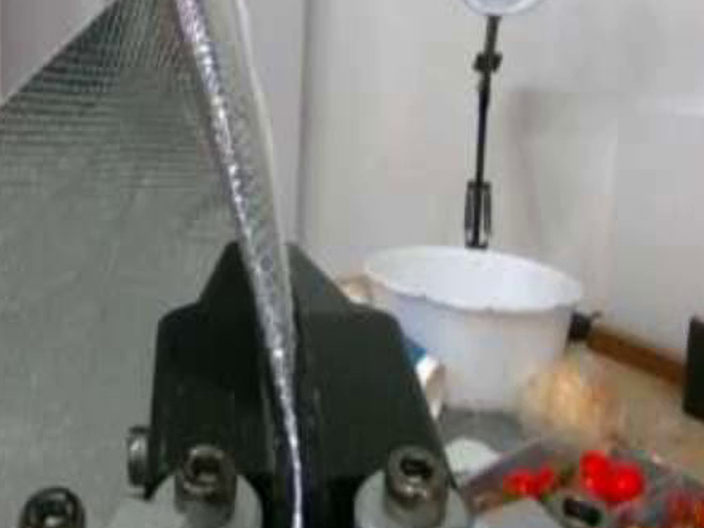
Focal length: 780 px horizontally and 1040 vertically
How far away does the point at (x=326, y=134) sit from the point where this was shot? In centimetres, please. A rough figure will do.
158
Depth-wise, the point at (x=302, y=323) or the point at (x=597, y=208): which comes first?
point at (x=302, y=323)
distance camera the point at (x=519, y=101)
In centimetres, please. A rough figure will do.
120
